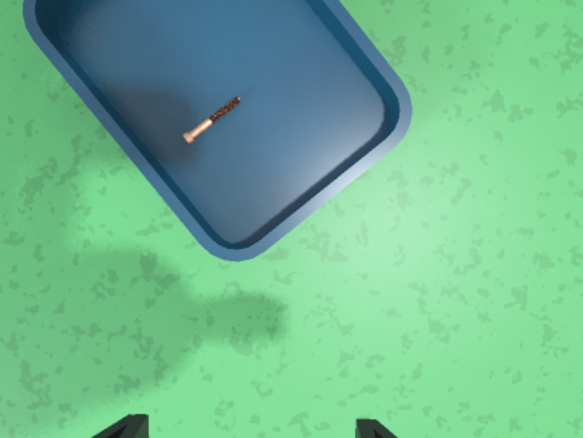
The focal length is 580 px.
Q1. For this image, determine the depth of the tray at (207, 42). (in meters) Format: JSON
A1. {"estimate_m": 0.319}

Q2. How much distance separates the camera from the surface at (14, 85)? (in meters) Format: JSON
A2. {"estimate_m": 0.324}

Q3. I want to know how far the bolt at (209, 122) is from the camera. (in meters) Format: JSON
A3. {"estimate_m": 0.315}

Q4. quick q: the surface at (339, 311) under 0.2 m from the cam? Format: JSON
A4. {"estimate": false}

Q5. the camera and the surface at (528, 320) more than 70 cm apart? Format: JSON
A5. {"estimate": false}

